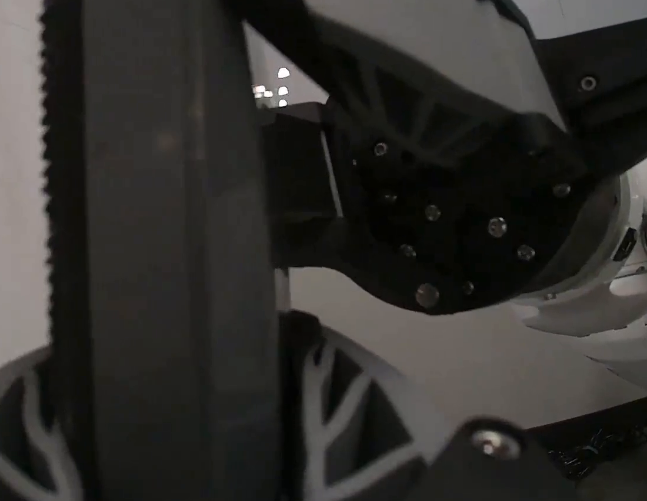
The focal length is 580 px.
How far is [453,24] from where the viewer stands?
0.101 m

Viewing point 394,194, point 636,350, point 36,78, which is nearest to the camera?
point 394,194

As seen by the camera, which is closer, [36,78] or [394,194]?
[394,194]

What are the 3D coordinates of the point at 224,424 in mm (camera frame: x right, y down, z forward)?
(-12, 23, 76)

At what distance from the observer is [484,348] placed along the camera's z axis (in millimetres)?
2096

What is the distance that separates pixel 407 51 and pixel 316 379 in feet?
0.183

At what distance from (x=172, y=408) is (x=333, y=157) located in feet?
0.367

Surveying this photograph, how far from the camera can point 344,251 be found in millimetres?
168

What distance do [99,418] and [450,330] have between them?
6.812 feet

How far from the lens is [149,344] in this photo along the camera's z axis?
2.86 inches

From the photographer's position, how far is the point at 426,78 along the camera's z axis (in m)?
0.095

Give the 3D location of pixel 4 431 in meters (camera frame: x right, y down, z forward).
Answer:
(-0.047, 0.029, 0.081)

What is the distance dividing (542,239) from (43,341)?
1.297 feet

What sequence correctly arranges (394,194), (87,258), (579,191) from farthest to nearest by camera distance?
(394,194) → (579,191) → (87,258)

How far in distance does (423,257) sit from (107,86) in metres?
0.109

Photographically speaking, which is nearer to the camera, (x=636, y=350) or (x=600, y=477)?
(x=636, y=350)

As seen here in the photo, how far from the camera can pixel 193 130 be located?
0.243ft

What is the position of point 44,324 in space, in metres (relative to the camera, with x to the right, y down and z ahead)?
(-0.219, 0.065, 0.434)

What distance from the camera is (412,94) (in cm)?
9.8

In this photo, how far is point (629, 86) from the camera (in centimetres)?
12.3

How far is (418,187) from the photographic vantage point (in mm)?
162

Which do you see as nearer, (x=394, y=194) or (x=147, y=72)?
(x=147, y=72)
